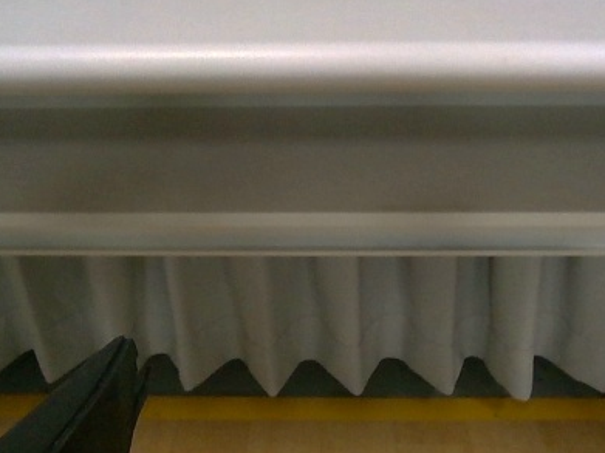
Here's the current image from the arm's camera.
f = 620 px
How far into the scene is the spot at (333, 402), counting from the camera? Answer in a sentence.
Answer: The camera is 89.4 cm from the spot at (333, 402).
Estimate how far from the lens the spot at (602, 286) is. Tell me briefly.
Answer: 85.0 cm.
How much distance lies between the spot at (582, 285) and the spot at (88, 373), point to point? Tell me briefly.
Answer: Best guess: 88.7 cm.
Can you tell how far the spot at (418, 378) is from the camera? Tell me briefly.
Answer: Roughly 90.5 cm.
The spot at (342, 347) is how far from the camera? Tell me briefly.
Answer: About 88.1 cm from the camera.
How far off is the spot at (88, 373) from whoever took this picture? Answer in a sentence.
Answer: That's 9.0 cm.
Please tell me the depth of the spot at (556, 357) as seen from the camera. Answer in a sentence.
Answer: That's 87.9 cm.
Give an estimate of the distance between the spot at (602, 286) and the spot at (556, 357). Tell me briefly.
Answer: Estimated: 12.1 cm.
